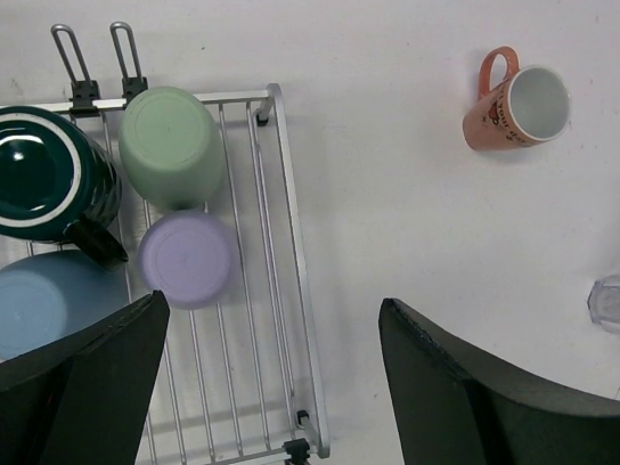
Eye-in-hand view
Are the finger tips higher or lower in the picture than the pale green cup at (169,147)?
The finger tips are lower in the picture.

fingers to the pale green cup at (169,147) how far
The pale green cup at (169,147) is located 155 millimeters from the end effector's fingertips.

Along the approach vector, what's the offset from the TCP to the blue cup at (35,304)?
The blue cup at (35,304) lies ahead of the gripper tips, along the gripper axis, by 52 millimeters.

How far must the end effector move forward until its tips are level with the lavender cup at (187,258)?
The along-axis distance from the fingertips to the lavender cup at (187,258) works out to 84 millimeters.

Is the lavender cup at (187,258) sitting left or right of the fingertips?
Horizontally, the lavender cup at (187,258) is offset from the gripper to the left.

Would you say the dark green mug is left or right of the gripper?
Relative to my fingers, the dark green mug is on my left.

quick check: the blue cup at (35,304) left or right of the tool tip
Aligning the TCP with the blue cup at (35,304) requires a shift to the left.

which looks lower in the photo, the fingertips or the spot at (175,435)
In the photo, the spot at (175,435) appears lower than the fingertips.

